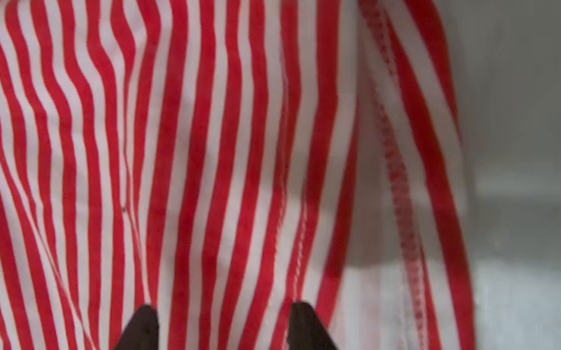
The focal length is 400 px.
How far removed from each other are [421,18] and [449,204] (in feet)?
0.138

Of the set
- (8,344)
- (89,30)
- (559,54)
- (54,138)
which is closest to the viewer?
(559,54)

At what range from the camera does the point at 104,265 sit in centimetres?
14.5

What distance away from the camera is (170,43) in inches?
4.12

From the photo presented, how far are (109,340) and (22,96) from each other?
0.092 meters

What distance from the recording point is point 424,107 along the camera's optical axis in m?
0.098

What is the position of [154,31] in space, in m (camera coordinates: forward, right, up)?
(0.105, -0.035, 0.038)

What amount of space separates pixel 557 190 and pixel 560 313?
28mm

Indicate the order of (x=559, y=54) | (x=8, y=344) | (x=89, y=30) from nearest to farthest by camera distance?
(x=559, y=54) → (x=89, y=30) → (x=8, y=344)

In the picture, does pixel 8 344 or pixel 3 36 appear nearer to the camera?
pixel 3 36

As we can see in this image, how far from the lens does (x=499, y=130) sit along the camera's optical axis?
97mm

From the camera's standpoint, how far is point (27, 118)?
0.428 ft

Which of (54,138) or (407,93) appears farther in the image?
(54,138)

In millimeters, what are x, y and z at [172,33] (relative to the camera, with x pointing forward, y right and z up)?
(104, -30, 37)

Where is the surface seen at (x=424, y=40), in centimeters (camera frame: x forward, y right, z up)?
(9.2, 3.2, 2.9)

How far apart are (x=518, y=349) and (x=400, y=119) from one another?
0.060 metres

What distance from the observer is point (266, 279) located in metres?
0.122

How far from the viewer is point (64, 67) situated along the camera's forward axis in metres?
0.117

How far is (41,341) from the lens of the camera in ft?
0.569

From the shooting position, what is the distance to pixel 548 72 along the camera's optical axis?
0.296ft

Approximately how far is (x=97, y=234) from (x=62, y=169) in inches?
1.00

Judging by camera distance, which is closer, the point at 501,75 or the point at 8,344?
the point at 501,75

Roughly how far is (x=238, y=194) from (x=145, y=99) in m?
0.037
